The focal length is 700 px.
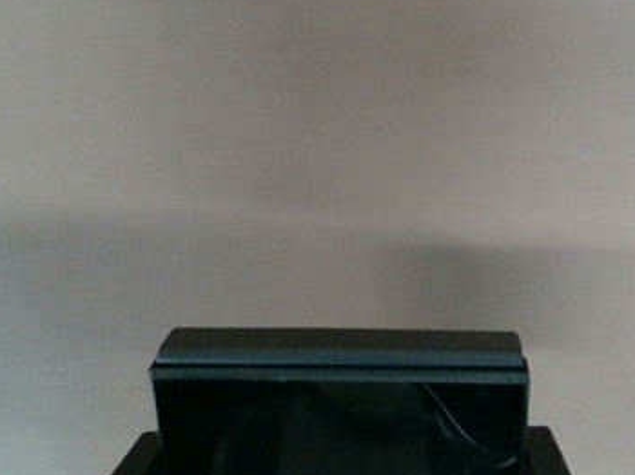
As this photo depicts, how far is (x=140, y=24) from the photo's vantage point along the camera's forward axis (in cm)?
16.9

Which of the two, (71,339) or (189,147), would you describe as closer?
(189,147)

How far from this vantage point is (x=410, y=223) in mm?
182

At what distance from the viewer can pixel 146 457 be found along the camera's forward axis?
5.77 inches

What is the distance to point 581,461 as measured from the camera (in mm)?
212

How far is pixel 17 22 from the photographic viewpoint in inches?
6.91

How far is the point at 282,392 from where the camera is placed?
139 millimetres

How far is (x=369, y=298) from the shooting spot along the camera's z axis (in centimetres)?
19.7

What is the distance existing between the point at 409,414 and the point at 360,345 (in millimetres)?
16

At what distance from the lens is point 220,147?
0.182 meters

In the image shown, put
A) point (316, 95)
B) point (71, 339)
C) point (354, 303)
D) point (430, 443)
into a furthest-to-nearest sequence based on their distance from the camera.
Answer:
point (71, 339) → point (354, 303) → point (316, 95) → point (430, 443)

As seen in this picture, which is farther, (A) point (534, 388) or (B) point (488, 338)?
(A) point (534, 388)

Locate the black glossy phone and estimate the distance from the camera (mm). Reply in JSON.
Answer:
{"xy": [340, 466], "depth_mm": 143}

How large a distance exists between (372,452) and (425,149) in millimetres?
73

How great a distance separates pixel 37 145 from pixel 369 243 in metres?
0.091

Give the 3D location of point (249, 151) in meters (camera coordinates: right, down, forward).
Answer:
(-0.017, -0.022, 0.181)

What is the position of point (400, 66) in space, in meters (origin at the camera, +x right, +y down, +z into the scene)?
(0.020, -0.040, 0.162)

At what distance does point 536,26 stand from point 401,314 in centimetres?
8.7
